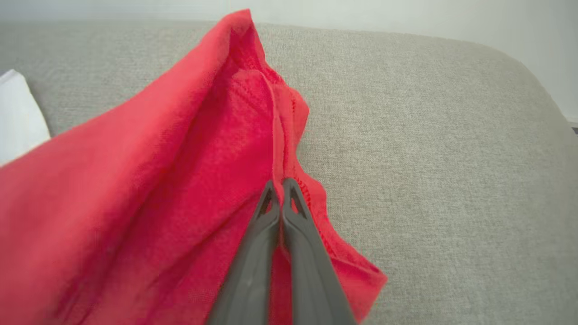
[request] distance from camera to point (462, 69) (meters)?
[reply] 0.218
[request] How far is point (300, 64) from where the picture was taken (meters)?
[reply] 0.198
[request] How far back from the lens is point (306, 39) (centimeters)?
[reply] 22.2
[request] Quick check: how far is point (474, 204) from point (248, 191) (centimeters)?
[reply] 15.3
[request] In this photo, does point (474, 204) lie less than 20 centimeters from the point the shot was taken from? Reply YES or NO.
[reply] YES
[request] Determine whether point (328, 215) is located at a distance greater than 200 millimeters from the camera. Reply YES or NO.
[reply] NO
